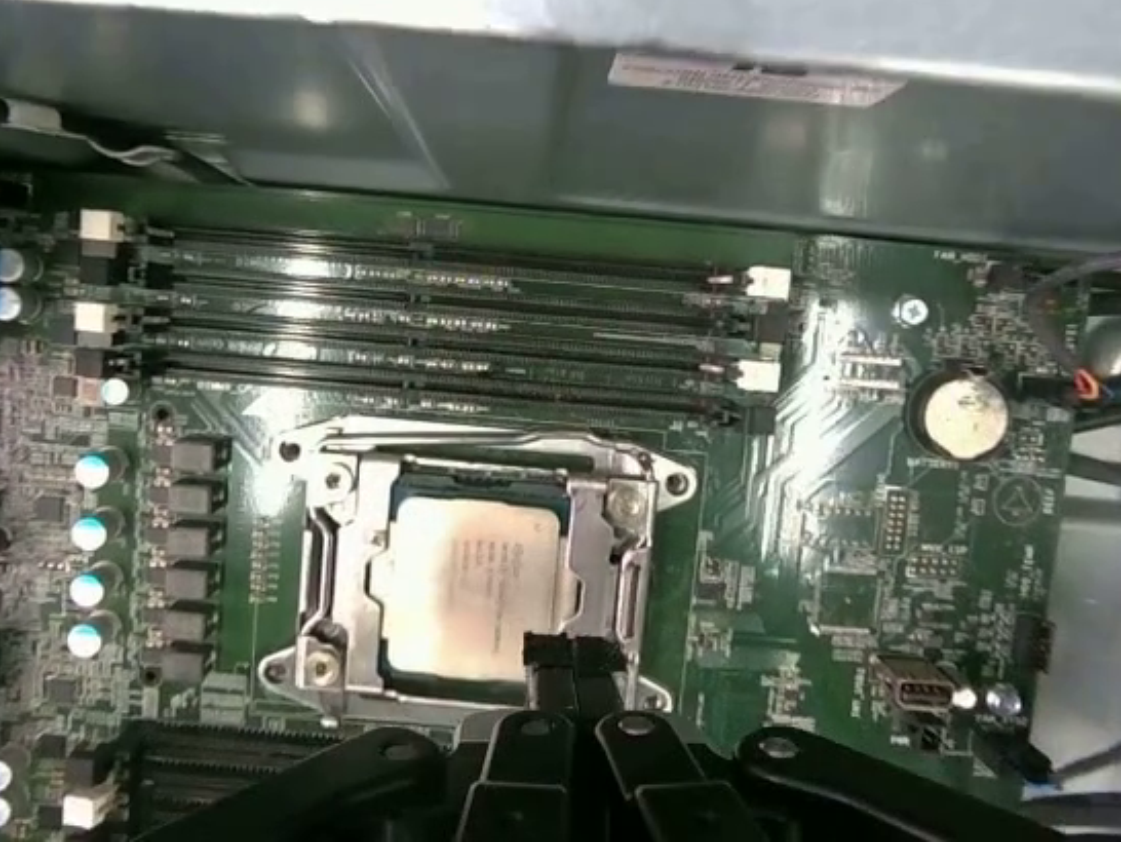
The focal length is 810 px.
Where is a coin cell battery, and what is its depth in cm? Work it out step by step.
Pixel: (957, 411)
Edge pixels: (907, 393), (1007, 430)
Size in pixels = sqrt((1007 - 907)^2 + (430 - 393)^2) = 107 px
True size ≈ 2.4 cm
Depth = focal length * true size / size in pixels = 810 * 2.4 / 107 = 18.2 cm
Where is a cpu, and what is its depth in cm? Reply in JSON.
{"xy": [477, 576], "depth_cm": 19.4}
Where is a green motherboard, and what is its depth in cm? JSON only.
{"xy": [851, 534], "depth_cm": 20.2}
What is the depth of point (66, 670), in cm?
20.4
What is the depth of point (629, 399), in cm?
19.8
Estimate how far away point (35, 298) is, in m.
0.197
